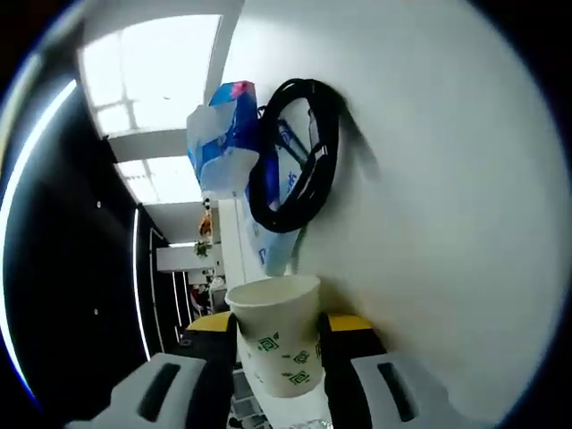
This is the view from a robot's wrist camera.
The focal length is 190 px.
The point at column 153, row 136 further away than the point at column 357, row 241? Yes
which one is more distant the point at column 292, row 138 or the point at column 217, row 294 The more distant is the point at column 217, row 294.
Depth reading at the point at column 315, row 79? It's 0.4ft away.
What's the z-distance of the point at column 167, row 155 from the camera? Approximately 9.4ft.
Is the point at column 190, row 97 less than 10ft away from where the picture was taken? Yes
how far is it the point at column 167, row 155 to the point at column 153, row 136 Looks like 1.8ft.
